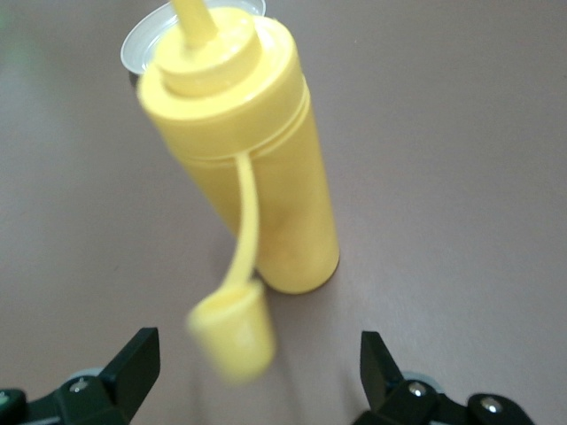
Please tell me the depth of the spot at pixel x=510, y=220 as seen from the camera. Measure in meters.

Approx. 0.233 m

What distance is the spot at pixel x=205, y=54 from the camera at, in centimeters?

Approx. 11.2 cm

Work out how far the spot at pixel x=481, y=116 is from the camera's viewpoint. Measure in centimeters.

Approx. 28.6 cm

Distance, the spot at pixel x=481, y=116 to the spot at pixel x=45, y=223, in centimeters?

Approx. 41.8 cm

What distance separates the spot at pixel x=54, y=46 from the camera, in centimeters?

Approx. 56.3 cm

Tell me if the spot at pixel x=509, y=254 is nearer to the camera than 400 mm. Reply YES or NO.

YES

